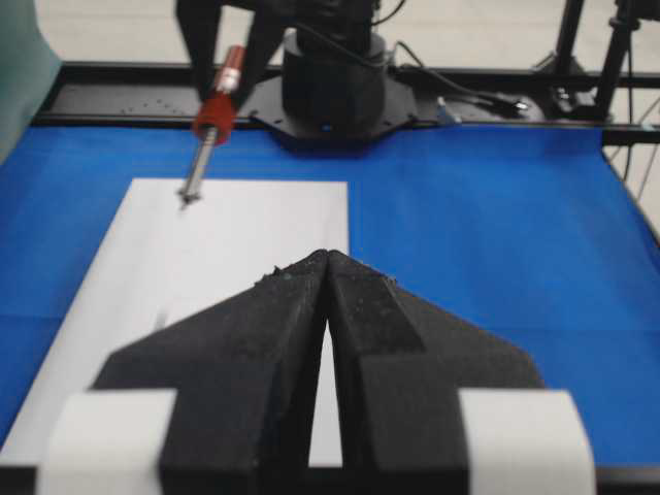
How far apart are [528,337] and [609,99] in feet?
1.56

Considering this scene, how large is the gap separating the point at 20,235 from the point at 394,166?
0.39m

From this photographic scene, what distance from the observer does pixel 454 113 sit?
2.728 ft

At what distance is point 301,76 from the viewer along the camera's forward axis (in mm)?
768

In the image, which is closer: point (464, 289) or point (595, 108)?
point (464, 289)

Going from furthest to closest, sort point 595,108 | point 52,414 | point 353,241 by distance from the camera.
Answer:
point 595,108 → point 353,241 → point 52,414

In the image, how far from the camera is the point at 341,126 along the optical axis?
30.79 inches

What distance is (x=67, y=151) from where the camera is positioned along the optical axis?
75.2 centimetres

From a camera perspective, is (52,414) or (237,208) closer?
(52,414)

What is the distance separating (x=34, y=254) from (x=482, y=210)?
0.43 m

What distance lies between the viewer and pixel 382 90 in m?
0.80

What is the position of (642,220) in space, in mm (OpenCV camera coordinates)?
(323, -23, 651)

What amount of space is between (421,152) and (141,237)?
33.7cm

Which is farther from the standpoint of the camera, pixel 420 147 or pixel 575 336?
pixel 420 147

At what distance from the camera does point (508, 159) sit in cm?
75.2

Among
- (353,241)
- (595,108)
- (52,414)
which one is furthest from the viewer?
(595,108)

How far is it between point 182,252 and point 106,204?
0.12m

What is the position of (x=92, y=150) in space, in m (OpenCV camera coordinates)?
(-0.261, -0.107, 0.756)

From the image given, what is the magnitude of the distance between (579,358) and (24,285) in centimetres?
45.3

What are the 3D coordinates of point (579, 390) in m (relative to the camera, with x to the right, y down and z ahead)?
(0.186, 0.105, 0.468)

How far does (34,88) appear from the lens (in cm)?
84.3

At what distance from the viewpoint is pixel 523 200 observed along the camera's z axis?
26.71 inches

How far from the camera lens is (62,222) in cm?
63.4
